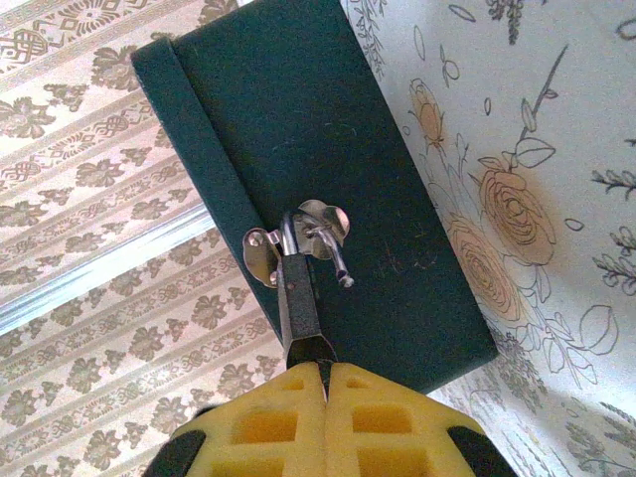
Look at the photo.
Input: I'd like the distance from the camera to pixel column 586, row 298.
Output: ~8.2cm.
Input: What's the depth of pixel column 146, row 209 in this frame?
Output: ~72.1cm.
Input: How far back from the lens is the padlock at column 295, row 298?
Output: ~10.8cm.
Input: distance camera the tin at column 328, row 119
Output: ~14.0cm.
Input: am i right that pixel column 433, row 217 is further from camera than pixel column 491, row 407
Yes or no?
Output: No.
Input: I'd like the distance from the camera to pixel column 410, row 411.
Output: ~7.0cm.
